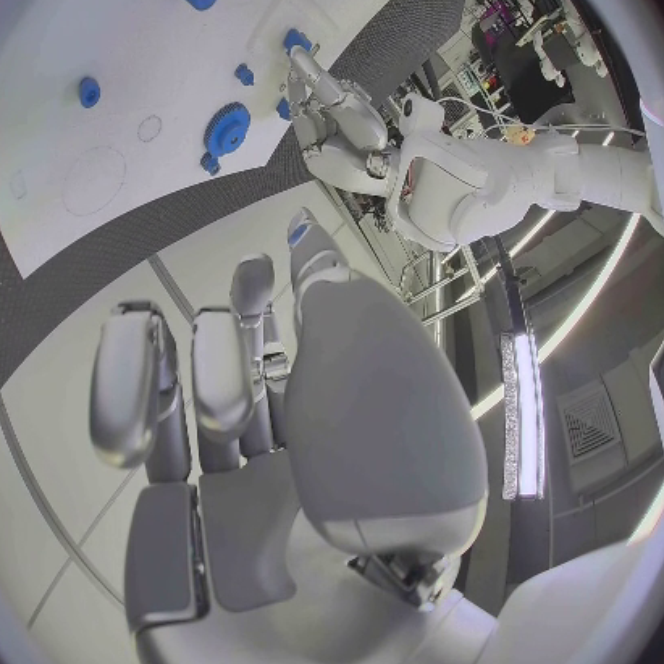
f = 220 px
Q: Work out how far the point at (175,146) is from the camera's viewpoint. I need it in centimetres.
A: 15.9
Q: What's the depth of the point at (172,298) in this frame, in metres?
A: 0.891
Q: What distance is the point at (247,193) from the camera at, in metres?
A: 0.414
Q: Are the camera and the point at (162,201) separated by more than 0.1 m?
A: Yes
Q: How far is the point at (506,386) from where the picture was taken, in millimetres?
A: 497
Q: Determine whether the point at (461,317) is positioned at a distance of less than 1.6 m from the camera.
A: No
